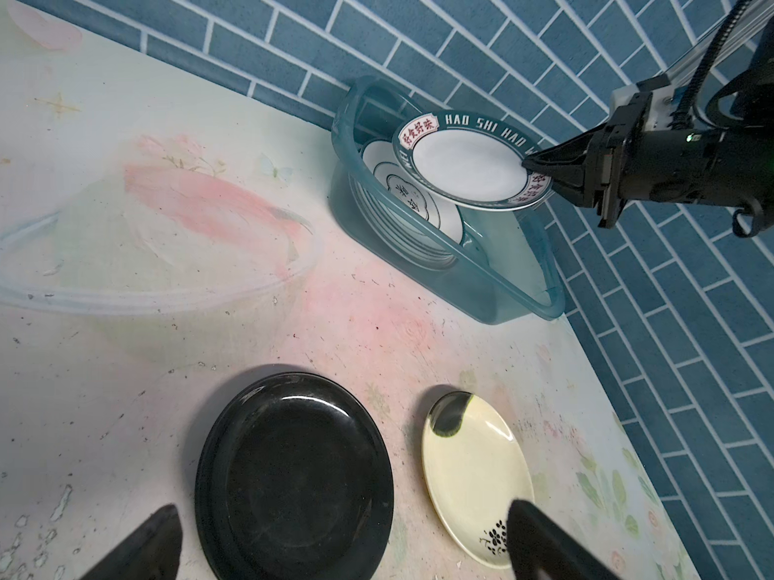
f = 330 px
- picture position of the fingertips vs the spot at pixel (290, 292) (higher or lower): lower
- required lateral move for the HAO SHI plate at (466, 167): right
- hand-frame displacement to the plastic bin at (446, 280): right 14.1cm, down 6.0cm, forward 35.1cm
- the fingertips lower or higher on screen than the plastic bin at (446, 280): lower
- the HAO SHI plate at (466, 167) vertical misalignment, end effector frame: up 6.7cm
